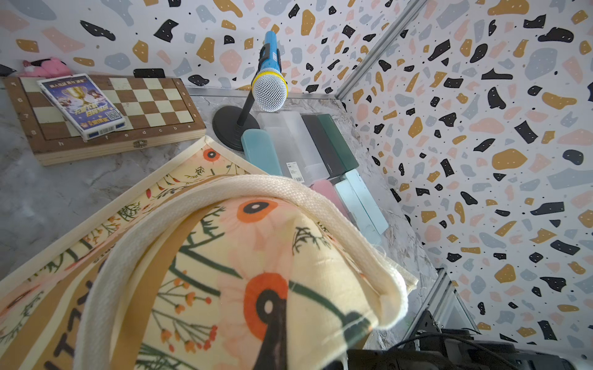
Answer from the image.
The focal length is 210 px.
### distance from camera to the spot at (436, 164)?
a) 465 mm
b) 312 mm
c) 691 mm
c

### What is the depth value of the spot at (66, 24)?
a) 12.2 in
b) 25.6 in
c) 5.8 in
a

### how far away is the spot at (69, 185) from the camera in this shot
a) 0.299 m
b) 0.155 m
a

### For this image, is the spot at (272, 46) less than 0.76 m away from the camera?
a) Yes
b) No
a

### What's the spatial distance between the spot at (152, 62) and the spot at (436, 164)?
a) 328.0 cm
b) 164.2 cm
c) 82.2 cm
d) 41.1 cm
c

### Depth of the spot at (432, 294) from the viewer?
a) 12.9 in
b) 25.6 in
b

